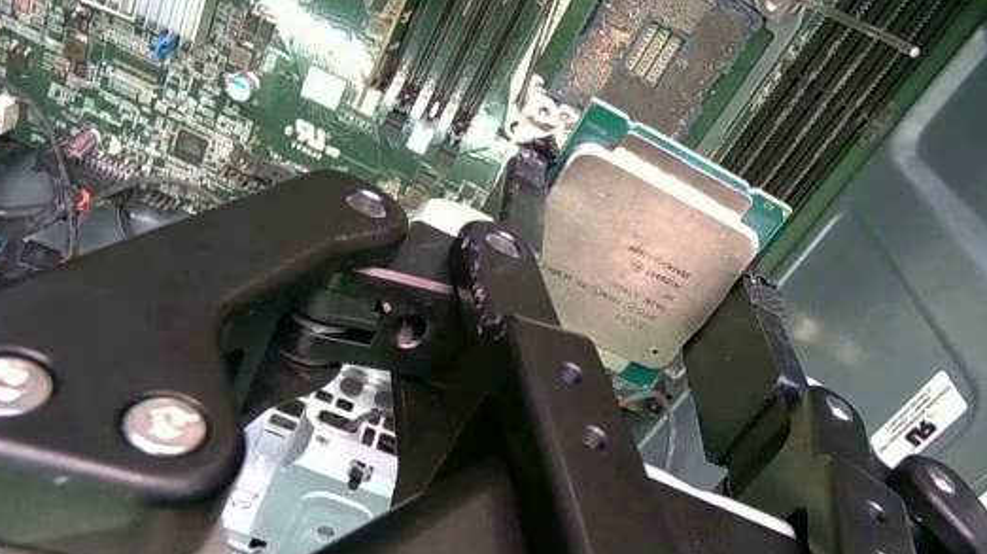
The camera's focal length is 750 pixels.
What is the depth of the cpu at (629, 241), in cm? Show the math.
True size ≈ 4.2 cm
Edge pixels: (546, 192), (725, 298)
Apparent size = √((725 - 546)² + (298 - 192)²) = 208 px
Depth = focal length · true size / apparent size = 750 · 4.2 / 208 = 15.1 cm
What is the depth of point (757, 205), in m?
0.150
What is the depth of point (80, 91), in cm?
26.4
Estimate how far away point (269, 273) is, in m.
0.084
